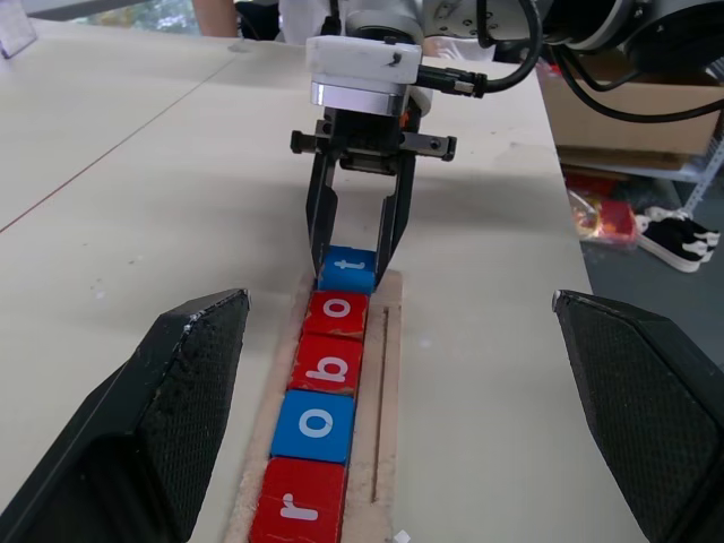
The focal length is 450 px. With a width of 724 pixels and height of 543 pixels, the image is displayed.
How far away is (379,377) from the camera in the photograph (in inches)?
8.45

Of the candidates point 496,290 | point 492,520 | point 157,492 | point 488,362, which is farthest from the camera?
point 496,290

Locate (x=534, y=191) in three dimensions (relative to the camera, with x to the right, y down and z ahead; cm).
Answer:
(13.8, -6.8, 35.6)

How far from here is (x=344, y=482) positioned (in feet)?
0.568

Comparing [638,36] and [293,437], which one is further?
[638,36]

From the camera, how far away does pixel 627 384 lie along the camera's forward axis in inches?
2.94

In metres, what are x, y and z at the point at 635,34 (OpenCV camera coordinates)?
(0.168, -0.149, 0.270)

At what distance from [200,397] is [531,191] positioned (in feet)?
1.104

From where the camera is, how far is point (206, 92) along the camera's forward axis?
47.0 centimetres

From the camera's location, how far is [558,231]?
31.7 cm

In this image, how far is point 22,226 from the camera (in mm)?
282

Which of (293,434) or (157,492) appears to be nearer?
(157,492)

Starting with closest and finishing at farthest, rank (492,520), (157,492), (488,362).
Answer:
(157,492)
(492,520)
(488,362)

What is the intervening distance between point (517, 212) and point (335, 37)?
0.203 m

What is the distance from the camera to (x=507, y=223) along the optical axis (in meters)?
0.320

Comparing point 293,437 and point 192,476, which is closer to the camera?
point 192,476

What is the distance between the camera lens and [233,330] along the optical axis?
0.093 meters

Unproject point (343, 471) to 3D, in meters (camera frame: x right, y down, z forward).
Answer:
(-0.007, 0.076, 0.175)

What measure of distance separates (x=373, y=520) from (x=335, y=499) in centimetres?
1.6

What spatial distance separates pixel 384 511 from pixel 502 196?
25.7cm

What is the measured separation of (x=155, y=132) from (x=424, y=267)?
27.9 centimetres

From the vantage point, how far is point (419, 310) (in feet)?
0.820

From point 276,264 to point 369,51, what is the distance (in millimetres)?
134
